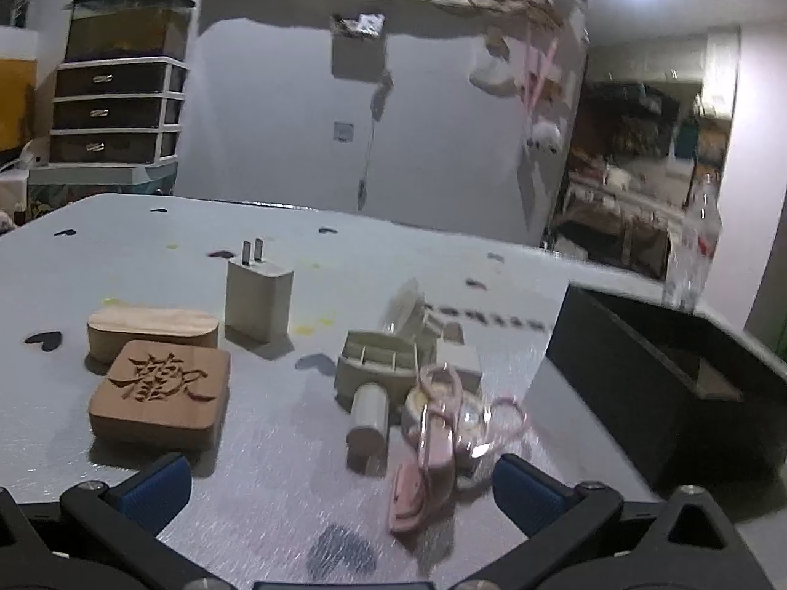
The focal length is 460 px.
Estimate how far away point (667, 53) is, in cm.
173.4
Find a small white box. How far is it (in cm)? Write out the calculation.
Position in the image: (259, 288)
Edges: (252, 338), (261, 260)
Apparent size = sqrt((261 - 252)^2 + (338 - 260)^2) = 79 px
Actual size: about 5.4 cm
Depth = focal length * actual size / apparent size = 460 * 5.4 / 79 = 31.4 cm
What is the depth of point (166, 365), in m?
0.235
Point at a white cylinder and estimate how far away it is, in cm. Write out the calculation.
Position in the image: (368, 413)
Edges: (350, 418), (388, 421)
Apparent size = sqrt((388 - 350)^2 + (421 - 418)^2) = 38 px
Actual size: about 1.9 cm
Depth = focal length * actual size / apparent size = 460 * 1.9 / 38 = 23.0 cm
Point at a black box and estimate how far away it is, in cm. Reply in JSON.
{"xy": [687, 400], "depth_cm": 19.8}
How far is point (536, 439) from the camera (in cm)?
25.8
